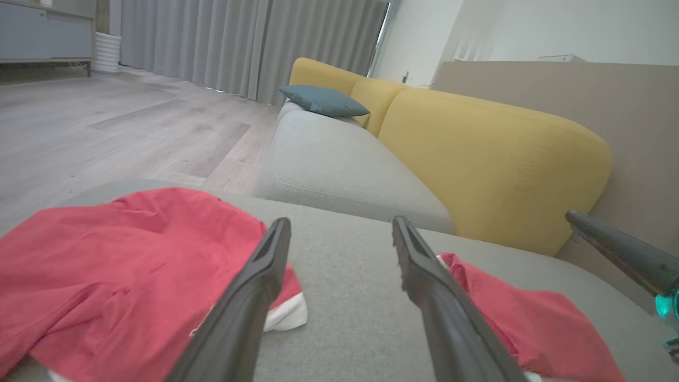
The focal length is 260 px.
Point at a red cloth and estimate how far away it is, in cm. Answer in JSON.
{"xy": [548, 335], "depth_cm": 25.9}
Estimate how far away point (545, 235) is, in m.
0.710
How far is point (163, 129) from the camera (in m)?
1.595
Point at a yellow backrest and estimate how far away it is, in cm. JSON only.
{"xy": [512, 165], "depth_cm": 65.4}
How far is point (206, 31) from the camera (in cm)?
305.8
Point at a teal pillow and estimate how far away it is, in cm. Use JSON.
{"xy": [324, 101], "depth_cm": 163.9}
